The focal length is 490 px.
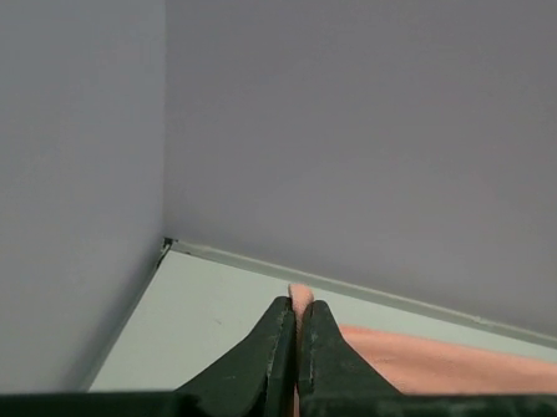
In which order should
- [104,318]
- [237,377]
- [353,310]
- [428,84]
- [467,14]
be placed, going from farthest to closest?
1. [353,310]
2. [104,318]
3. [428,84]
4. [467,14]
5. [237,377]

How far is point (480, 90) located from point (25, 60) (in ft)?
1.77

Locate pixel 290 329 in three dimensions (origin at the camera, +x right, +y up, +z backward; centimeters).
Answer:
(0.3, -2.8, -11.3)

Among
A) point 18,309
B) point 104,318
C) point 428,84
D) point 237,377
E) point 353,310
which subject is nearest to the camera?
point 237,377

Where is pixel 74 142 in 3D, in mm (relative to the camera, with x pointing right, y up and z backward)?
(-216, 69, -545)

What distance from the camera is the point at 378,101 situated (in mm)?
705

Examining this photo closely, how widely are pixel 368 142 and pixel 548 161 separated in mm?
270

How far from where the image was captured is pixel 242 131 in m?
0.78

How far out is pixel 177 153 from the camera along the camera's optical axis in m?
0.83

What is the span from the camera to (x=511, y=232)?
0.78 metres

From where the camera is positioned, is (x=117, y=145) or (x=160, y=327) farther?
(x=160, y=327)

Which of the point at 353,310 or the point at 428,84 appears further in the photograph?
the point at 353,310

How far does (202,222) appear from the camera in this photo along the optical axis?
90.2cm

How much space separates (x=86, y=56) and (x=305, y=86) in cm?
30.2

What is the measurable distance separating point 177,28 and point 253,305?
439mm

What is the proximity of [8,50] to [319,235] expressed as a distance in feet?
1.84

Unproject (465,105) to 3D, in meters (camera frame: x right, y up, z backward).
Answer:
(0.264, 0.146, -0.680)

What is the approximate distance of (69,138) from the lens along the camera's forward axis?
1.744 feet

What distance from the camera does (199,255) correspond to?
90.9 cm

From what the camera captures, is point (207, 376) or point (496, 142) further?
point (496, 142)

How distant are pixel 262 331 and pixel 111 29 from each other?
1.770ft

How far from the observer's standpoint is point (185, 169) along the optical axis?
0.84 meters

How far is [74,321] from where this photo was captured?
2.120 ft
